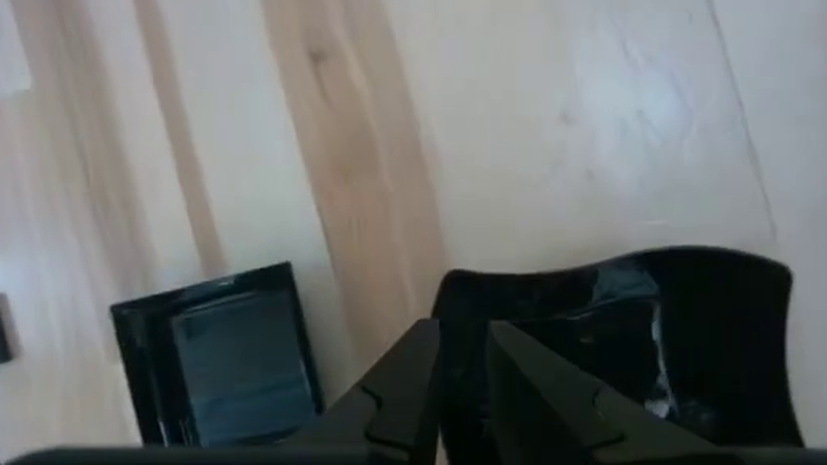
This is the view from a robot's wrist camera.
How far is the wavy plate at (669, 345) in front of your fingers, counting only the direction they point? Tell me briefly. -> Estimated 1.8cm.
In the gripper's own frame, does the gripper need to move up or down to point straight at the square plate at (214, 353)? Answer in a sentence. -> The gripper should go down.
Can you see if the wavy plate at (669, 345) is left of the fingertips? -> No
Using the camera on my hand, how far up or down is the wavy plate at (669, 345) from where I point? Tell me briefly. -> Roughly 1.2cm down.
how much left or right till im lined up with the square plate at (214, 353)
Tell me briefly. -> From here, 7.5cm left.
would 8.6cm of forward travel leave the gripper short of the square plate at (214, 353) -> No
